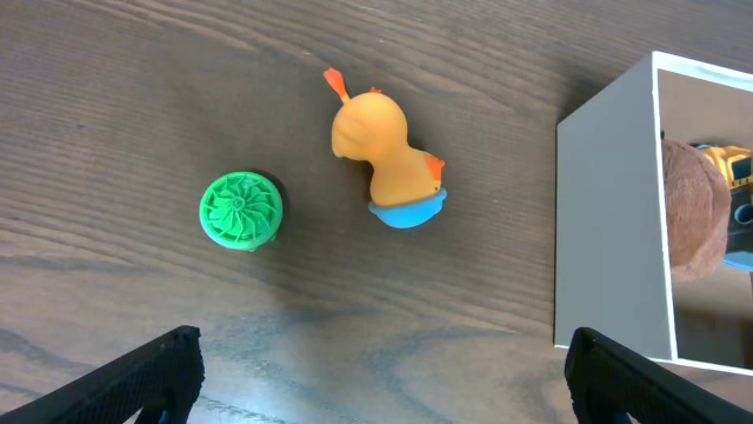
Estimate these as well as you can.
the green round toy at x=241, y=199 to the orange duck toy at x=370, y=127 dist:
95 millimeters
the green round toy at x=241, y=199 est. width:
52 millimeters
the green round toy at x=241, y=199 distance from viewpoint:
245 millimeters
